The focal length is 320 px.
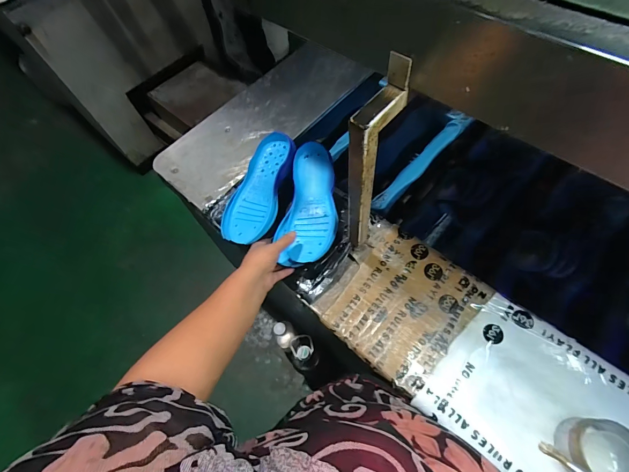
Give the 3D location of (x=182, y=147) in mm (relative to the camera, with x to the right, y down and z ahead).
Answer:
(-329, -221, 807)

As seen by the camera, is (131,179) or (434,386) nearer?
(434,386)

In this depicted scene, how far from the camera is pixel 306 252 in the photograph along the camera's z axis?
0.605m

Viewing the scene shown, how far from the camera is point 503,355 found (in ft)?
1.740

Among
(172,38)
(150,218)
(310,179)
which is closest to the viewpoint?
(310,179)

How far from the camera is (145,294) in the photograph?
1.498m

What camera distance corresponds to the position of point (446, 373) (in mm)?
524

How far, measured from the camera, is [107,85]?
1.349 m

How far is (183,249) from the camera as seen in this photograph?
150.4cm

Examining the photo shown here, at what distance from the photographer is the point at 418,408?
510 mm

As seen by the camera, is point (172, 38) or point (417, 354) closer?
point (417, 354)

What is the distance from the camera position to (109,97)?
54.23 inches

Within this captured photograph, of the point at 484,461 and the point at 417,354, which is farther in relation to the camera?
the point at 417,354

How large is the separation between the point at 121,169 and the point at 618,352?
6.706 ft

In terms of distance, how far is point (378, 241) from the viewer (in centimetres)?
64.4

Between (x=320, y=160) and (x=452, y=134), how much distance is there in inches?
15.40

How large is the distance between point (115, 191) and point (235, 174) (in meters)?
1.276

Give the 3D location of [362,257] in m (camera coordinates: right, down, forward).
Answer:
(0.093, 0.042, 0.626)

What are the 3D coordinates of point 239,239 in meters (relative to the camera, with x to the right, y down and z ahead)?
(-0.143, 0.006, 0.622)

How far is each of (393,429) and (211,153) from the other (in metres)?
0.700

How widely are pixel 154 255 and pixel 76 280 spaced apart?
13.07 inches

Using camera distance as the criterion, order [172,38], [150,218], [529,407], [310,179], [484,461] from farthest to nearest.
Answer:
1. [150,218]
2. [172,38]
3. [310,179]
4. [529,407]
5. [484,461]

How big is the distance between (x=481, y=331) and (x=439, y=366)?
0.310ft
